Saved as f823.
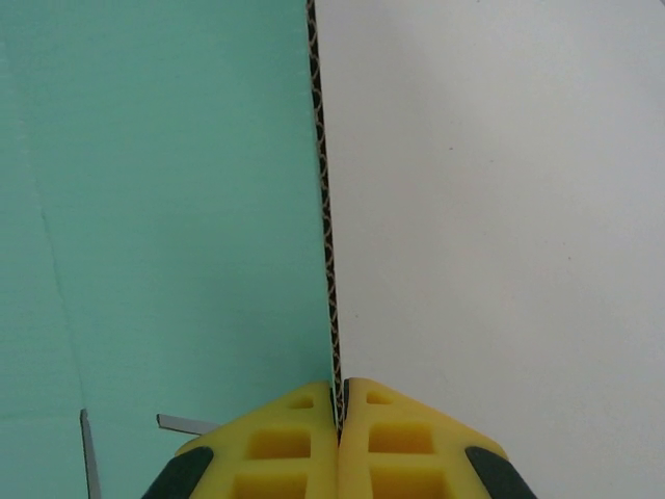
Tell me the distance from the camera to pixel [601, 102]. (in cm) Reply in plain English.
Pixel [601, 102] lies at roughly 26.9 cm from the camera.
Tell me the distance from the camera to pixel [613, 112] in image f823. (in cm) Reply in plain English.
The camera sees pixel [613, 112] in image f823 at a depth of 27.0 cm.
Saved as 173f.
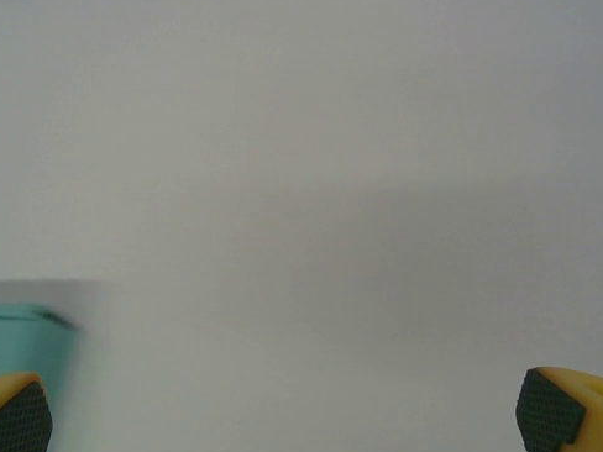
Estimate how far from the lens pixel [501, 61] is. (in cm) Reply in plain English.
Pixel [501, 61] is at a depth of 33.2 cm.
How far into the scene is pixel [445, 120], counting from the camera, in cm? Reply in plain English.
The scene depth at pixel [445, 120] is 31.5 cm.
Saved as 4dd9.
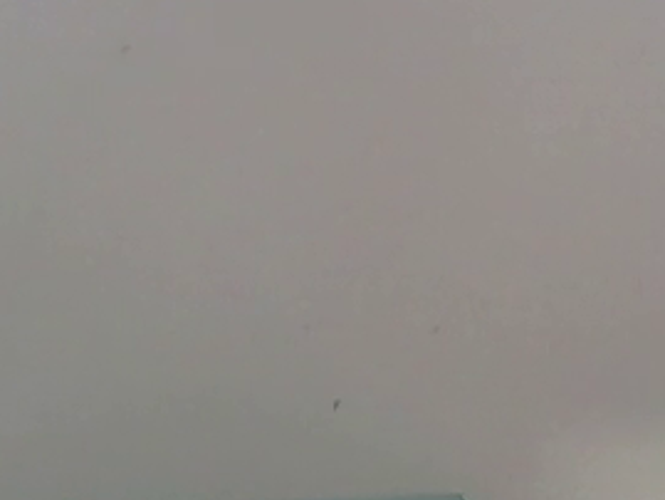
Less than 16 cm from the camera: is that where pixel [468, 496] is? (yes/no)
no
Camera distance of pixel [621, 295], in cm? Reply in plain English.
Along the camera's viewing axis, pixel [621, 295] is 21.0 cm out.
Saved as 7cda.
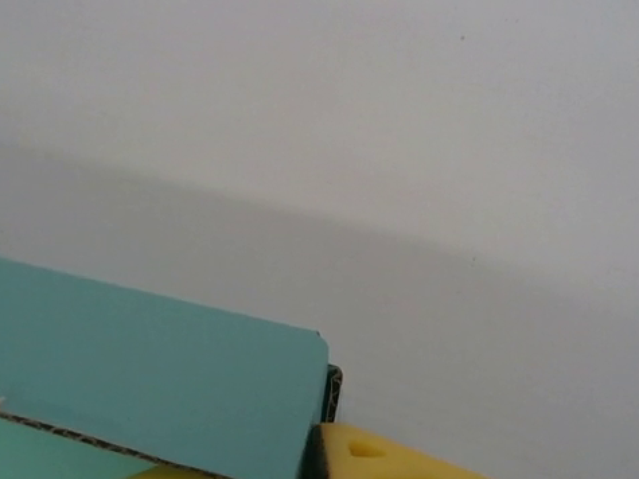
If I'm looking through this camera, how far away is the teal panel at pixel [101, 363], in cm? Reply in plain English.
The distance between the lens and the teal panel at pixel [101, 363] is 7.8 cm.
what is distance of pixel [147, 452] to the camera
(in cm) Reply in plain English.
In camera coordinates, pixel [147, 452] has a depth of 7.0 cm.
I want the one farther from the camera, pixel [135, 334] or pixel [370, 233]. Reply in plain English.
In terms of distance to the camera, between pixel [135, 334] and pixel [370, 233] the larger belongs to pixel [370, 233].
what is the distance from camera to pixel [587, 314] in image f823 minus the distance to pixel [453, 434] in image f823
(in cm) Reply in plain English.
The front-to-back separation from pixel [453, 434] in image f823 back to pixel [587, 314] in image f823 is 17.2 cm.
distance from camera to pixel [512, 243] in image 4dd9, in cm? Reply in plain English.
The depth of pixel [512, 243] in image 4dd9 is 21.8 cm.
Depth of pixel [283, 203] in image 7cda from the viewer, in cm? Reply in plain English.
The distance from the camera to pixel [283, 203] in image 7cda is 23.0 cm.
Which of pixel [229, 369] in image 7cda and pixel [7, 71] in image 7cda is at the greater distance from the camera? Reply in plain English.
Of the two, pixel [229, 369] in image 7cda and pixel [7, 71] in image 7cda, the farther is pixel [7, 71] in image 7cda.
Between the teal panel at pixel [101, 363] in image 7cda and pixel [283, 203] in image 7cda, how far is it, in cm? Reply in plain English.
Pixel [283, 203] in image 7cda and the teal panel at pixel [101, 363] in image 7cda sit about 15.6 cm from each other.
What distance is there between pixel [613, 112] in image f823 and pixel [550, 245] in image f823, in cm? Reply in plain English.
Taking depth into account, pixel [613, 112] in image f823 and pixel [550, 245] in image f823 are 11.1 cm apart.
